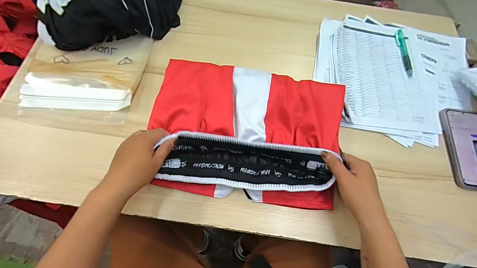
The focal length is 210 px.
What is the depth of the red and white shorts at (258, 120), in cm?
39.0
